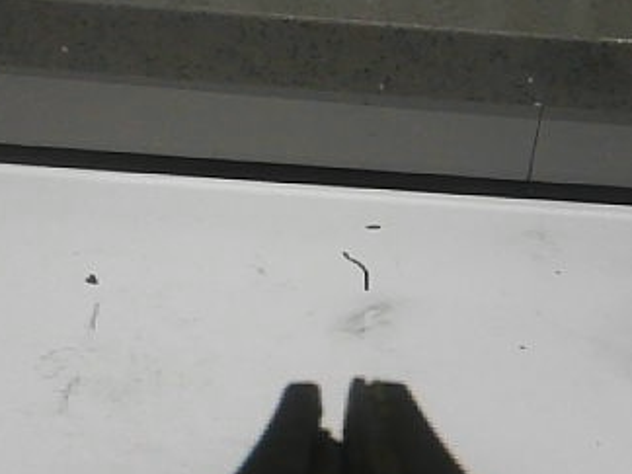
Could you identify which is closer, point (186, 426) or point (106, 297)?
point (186, 426)

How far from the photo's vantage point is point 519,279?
469 mm

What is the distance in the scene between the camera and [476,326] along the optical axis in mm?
432

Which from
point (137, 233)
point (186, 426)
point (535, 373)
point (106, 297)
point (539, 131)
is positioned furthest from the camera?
point (539, 131)

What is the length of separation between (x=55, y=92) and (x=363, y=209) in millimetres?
180

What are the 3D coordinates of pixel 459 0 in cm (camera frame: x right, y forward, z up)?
(8.2, 54.1, 13.4)

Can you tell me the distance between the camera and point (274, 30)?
19.71 inches

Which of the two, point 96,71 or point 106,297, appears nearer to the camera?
point 106,297

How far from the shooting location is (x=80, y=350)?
1.326 ft

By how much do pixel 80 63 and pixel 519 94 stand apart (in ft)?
0.775

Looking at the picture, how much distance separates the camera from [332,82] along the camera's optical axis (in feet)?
1.686

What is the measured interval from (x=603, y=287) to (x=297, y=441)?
0.387m

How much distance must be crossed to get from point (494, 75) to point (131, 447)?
276 mm

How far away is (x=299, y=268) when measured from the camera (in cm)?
46.8

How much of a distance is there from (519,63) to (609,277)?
0.401 feet

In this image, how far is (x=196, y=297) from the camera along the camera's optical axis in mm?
442

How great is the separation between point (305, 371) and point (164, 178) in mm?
186

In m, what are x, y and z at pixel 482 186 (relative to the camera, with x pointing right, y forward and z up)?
(0.096, 0.549, 0.029)

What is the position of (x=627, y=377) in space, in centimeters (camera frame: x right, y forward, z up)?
(13.3, 40.6, -6.0)

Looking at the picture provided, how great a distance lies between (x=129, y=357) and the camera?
15.77 inches

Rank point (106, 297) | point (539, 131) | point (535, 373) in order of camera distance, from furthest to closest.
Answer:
1. point (539, 131)
2. point (106, 297)
3. point (535, 373)

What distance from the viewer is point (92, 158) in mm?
550

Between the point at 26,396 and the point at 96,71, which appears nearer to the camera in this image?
the point at 26,396
